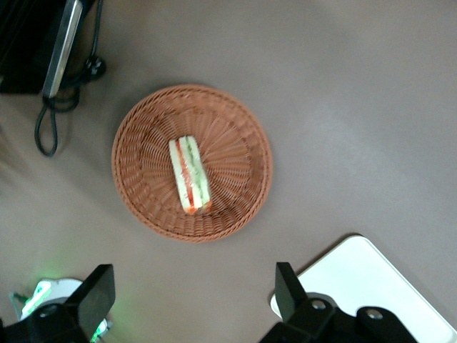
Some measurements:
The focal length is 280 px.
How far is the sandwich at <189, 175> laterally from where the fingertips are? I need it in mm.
55 mm left or so.
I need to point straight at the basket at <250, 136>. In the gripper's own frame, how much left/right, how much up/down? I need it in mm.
It's 52 mm right and 65 mm up in the gripper's frame.
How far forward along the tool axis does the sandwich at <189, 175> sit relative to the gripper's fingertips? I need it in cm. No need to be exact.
31 cm in the pointing direction.
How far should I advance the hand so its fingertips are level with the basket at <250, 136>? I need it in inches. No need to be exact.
About 14 in, forward only.
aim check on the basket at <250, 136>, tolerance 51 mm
No.
